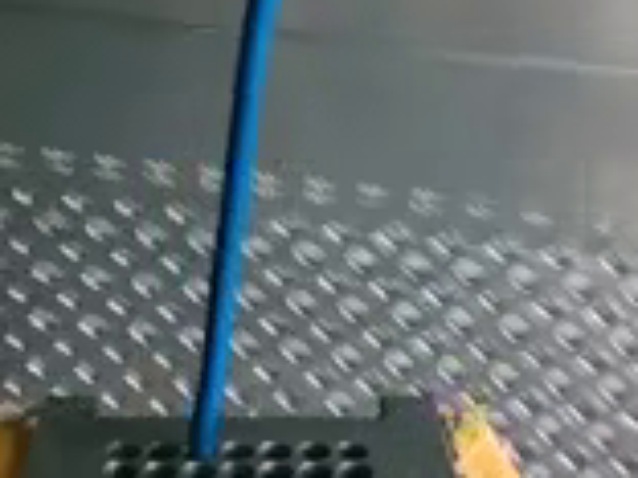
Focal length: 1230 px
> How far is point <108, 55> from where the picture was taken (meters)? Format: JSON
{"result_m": 0.447}
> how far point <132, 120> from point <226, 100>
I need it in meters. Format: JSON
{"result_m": 0.036}
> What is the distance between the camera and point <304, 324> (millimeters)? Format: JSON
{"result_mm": 471}
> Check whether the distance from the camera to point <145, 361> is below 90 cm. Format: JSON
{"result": true}
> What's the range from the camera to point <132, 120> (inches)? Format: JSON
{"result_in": 17.8}
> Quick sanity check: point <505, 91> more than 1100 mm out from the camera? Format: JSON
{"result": false}
